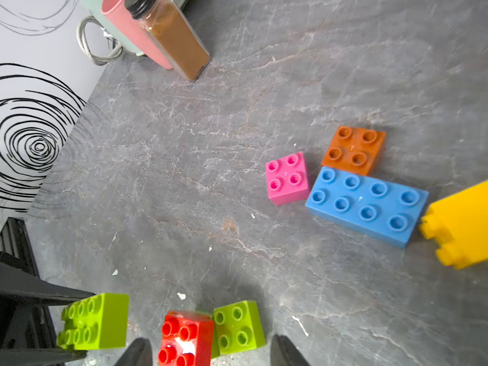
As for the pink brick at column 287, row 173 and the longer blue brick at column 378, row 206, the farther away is the pink brick.
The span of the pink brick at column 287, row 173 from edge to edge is 3 centimetres.
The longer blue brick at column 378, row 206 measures 3 centimetres across.
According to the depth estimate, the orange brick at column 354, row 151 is 17 centimetres from the camera.
